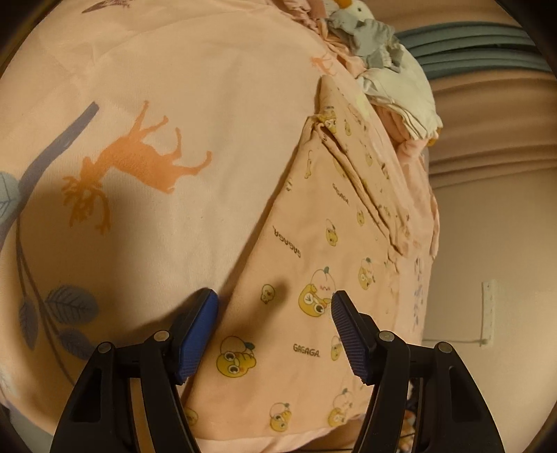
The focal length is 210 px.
[request] What's the range from the camera to the pink bedsheet seen at (209, 87)? I need it in cm.
[reply] 11.5 cm
[request] At what distance from the camera does the spot at (231, 353) appear? I need it in cm.
[reply] 10.5 cm
[request] Tell me if the spot at (401, 295) is farther away than the spot at (249, 412).
[reply] Yes
[request] Distance from camera to the spot at (246, 179): does it exceed 20 cm?
[reply] No
[request] Okay, the spot at (345, 389) versus the spot at (243, 360): which one's closer to the camera?
[reply] The spot at (243, 360)
